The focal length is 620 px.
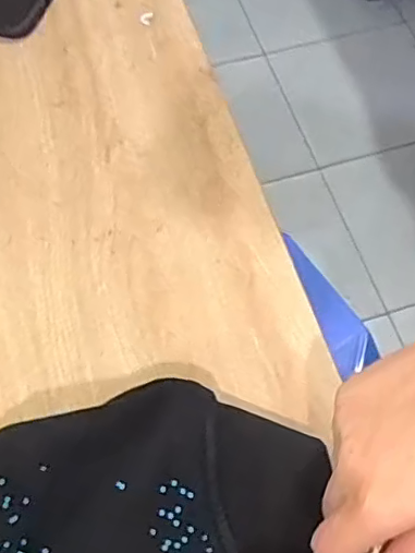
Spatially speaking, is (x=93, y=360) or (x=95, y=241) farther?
(x=95, y=241)

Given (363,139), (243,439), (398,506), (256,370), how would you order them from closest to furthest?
(398,506) < (243,439) < (256,370) < (363,139)

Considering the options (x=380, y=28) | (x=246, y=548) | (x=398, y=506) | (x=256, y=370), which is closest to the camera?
(x=398, y=506)

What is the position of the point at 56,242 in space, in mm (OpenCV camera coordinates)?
(-96, -21, 420)

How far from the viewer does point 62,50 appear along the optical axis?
20.21 inches

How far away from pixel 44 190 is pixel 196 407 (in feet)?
0.662

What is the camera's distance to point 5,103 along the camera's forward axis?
1.594 ft

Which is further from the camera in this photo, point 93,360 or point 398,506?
point 93,360

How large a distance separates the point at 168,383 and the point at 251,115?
4.394 ft

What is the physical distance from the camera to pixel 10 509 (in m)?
0.303

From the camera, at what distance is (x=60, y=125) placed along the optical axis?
47.2cm

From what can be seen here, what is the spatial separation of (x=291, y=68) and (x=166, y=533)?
4.924ft

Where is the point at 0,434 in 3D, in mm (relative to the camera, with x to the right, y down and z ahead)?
(-98, 76, 306)

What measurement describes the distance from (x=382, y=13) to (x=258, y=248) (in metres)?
1.535

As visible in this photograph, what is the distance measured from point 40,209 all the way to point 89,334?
10.0cm

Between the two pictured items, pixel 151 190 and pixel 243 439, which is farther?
pixel 151 190

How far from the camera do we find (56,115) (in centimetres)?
47.8

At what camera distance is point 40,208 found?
17.12 inches

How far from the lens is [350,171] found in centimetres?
141.8

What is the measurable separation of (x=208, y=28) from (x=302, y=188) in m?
0.533

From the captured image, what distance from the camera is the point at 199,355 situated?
1.216ft

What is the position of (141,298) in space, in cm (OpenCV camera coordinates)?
(-4.0, 1.4, 39.5)

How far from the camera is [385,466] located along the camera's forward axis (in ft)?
0.748
